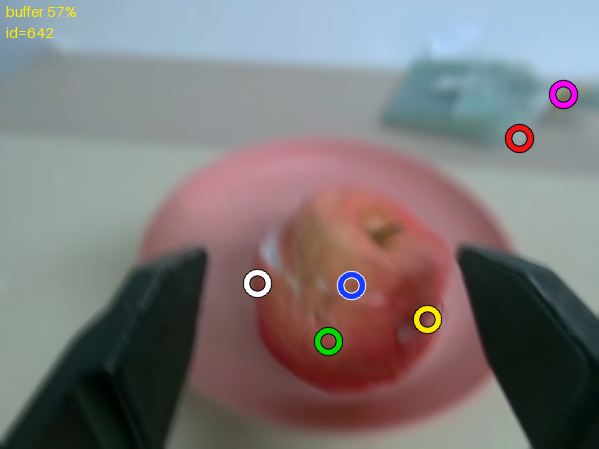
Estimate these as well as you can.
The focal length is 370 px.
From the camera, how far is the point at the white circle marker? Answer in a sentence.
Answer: The point at the white circle marker is at a depth of 14.9 cm.
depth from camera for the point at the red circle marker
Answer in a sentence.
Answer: Relative to the camera, the point at the red circle marker sits at a depth of 32.7 cm.
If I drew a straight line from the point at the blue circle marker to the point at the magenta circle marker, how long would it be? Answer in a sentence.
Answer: As the crow flies, the point at the blue circle marker to the point at the magenta circle marker is 34.5 cm.
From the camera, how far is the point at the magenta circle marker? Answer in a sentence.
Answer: The distance between the camera and the point at the magenta circle marker comes out to 33.9 cm.
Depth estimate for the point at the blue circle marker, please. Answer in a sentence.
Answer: Looking through the camera, the point at the blue circle marker is about 12.3 cm away.
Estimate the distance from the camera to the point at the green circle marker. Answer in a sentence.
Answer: In camera coordinates, the point at the green circle marker has a depth of 12.2 cm.
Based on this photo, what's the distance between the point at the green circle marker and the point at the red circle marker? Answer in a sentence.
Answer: The straight-line distance between the point at the green circle marker and the point at the red circle marker is 30.1 cm.
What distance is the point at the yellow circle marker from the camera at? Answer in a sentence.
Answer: The range from the camera to the point at the yellow circle marker is 12.4 cm.
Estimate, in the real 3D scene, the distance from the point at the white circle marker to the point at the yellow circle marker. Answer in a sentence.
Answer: The straight-line distance between the point at the white circle marker and the point at the yellow circle marker is 6.6 cm.
